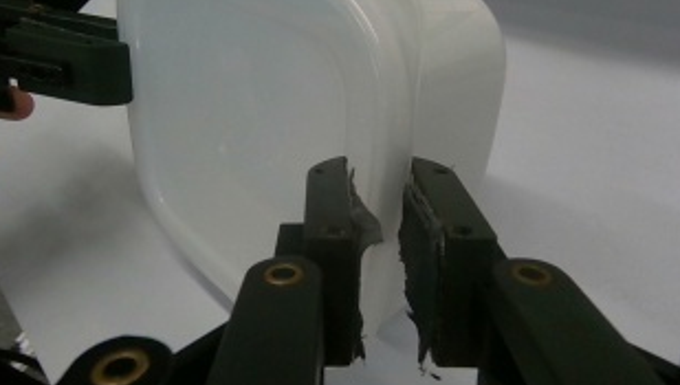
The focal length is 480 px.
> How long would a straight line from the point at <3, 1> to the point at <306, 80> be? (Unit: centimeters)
15.1
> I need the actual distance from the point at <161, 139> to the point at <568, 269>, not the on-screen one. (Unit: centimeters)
15.6
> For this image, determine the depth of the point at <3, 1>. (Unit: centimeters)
18.1
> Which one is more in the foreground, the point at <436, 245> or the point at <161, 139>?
point at <436, 245>
